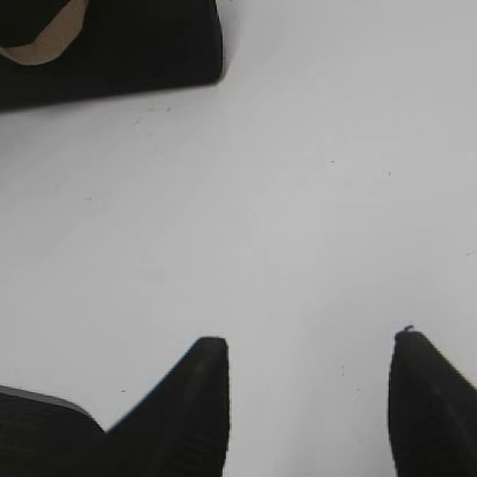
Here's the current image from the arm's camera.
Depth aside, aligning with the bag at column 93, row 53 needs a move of 6.2in to the left and 1.4in up.
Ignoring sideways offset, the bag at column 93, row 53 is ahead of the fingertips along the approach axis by 14.3in.
